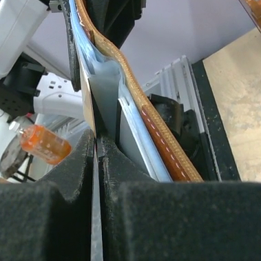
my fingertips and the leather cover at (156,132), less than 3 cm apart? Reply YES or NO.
NO.
